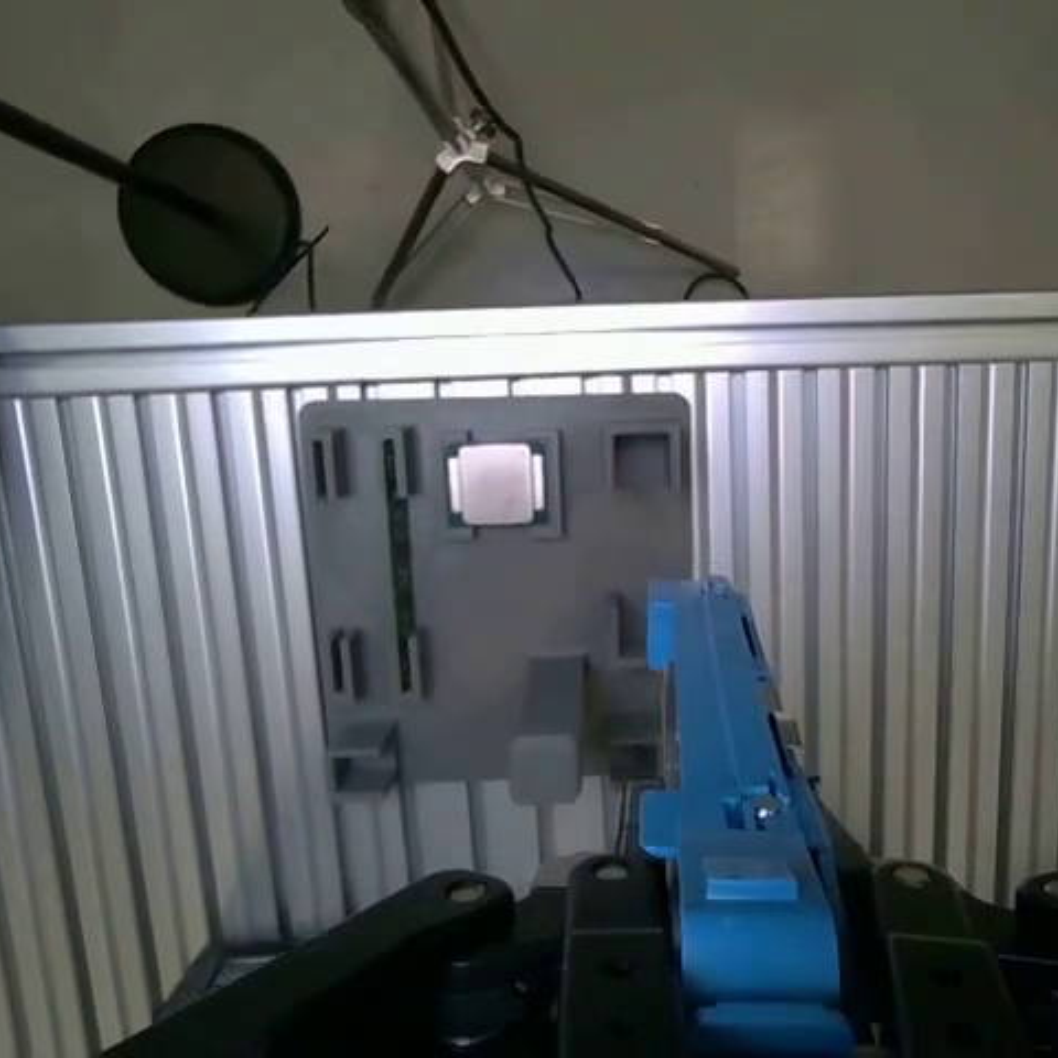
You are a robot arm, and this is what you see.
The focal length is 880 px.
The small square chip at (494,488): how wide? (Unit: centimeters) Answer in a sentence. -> The small square chip at (494,488) is approximately 5.1 cm in width.
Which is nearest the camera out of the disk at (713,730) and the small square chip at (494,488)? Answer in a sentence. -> Comparing how far the disk at (713,730) and the small square chip at (494,488) are from the camera, the nearer is the disk.
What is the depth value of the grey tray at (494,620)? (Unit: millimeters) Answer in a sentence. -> The range from the camera to the grey tray at (494,620) is 478 mm.
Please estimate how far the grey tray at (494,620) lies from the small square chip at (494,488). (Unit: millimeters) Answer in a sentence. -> The distance of the grey tray at (494,620) from the small square chip at (494,488) is about 74 mm.
